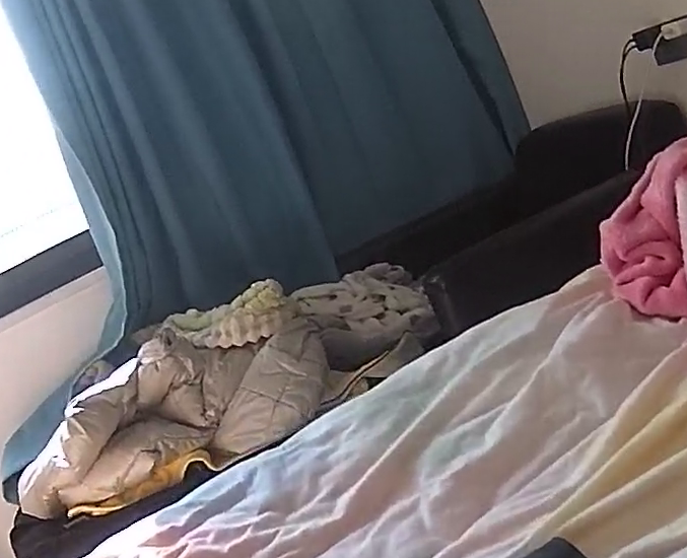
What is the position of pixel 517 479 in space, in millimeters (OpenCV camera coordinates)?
(134, 148, 552)

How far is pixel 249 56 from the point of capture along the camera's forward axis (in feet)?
5.82

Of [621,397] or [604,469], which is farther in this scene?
[621,397]

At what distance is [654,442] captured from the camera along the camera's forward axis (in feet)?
1.62

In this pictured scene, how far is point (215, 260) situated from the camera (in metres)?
1.78

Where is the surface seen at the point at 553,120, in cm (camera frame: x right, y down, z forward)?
(56.0, -43.3, 194.8)

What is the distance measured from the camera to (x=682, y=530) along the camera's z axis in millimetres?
399

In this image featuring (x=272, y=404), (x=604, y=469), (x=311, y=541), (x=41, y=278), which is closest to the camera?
(x=604, y=469)

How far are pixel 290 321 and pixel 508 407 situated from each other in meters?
0.81

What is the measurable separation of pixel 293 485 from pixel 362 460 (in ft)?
0.21

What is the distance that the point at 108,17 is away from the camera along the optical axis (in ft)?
5.54

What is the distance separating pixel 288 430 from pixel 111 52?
1.00 metres

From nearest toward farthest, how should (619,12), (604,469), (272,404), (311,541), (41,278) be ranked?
(604,469)
(311,541)
(272,404)
(619,12)
(41,278)

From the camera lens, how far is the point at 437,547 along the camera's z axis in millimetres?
509

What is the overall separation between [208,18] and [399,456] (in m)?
1.43

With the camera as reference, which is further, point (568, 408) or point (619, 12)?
point (619, 12)

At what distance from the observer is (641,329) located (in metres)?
0.66

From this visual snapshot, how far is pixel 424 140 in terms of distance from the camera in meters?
1.98

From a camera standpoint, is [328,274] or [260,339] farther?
[328,274]

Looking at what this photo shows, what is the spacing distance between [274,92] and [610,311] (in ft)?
4.28

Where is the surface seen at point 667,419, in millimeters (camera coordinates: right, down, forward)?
(236, 93, 508)

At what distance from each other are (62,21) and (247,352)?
3.061 feet

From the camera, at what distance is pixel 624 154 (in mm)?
1559
